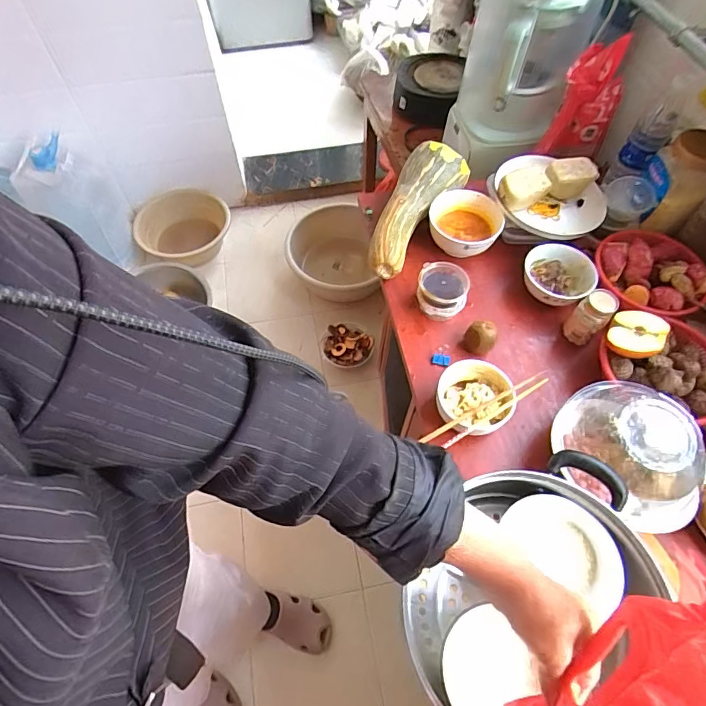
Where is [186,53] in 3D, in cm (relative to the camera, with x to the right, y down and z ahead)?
(-46.9, -84.4, 129.8)

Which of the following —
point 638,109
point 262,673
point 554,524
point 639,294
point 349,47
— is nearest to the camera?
point 554,524

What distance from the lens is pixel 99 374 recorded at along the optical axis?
17.9 centimetres

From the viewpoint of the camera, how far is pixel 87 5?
1.278m

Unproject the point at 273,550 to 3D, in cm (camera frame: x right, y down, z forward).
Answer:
(-19.8, 49.3, 115.0)

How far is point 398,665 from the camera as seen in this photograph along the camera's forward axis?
3.527ft

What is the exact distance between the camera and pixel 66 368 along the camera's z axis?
0.559ft

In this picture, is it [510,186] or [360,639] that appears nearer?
[510,186]

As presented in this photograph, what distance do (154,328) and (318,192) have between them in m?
1.771

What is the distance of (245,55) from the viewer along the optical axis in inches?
87.11

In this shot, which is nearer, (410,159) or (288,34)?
(410,159)

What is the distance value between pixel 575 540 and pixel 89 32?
1.721 m

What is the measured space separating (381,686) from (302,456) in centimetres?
107.0

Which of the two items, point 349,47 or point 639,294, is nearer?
point 639,294

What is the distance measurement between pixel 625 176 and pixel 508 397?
19.69 inches

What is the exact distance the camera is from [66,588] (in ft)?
0.543

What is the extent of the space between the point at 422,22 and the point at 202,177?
1110 millimetres

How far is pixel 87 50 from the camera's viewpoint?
4.463 feet

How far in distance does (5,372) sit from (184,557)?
0.937 ft

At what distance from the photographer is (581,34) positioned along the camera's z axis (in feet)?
2.609

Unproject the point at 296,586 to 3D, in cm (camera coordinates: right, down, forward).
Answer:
(-14.0, 58.0, 114.3)

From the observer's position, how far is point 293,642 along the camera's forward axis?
1073mm

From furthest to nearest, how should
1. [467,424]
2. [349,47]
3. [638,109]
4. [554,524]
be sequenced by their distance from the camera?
[349,47]
[638,109]
[467,424]
[554,524]
